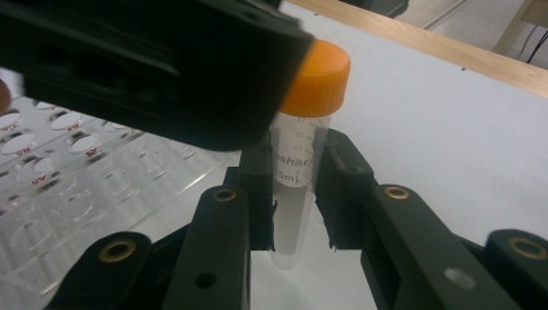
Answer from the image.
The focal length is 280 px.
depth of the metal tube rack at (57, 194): 6.1 inches
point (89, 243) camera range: 6.9 inches
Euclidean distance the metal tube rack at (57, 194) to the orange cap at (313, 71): 6.4 inches
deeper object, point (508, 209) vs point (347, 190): Point (508, 209)
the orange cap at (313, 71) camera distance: 2.5 inches
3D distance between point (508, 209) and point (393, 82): 6.0 inches
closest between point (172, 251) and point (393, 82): Point (172, 251)
